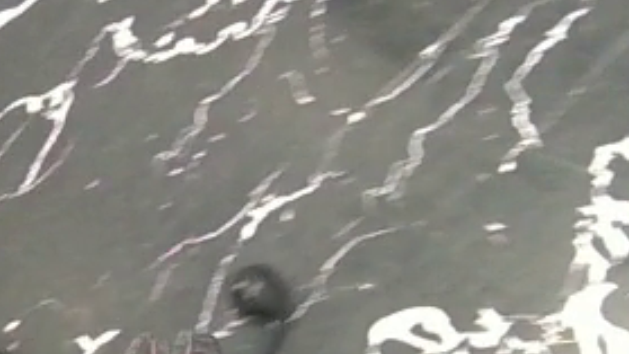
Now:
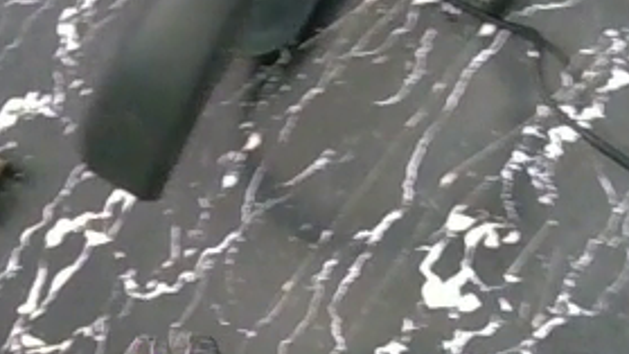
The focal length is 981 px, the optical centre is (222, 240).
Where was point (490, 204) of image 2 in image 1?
out of view
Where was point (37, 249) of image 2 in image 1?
out of view
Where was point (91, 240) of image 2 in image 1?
out of view
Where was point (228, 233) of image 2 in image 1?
out of view
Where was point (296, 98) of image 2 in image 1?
out of view
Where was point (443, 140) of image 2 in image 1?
out of view
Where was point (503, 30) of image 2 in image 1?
out of view
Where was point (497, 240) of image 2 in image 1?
out of view
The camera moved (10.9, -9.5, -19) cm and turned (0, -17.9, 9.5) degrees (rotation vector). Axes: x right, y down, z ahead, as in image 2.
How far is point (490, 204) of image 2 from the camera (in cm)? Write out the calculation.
Same point in image 1: out of view, so can't triangulate
Depth by eye ≈ 39.2 cm
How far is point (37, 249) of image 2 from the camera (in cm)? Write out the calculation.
Same point in image 1: out of view, so can't triangulate
Depth by eye ≈ 58.1 cm
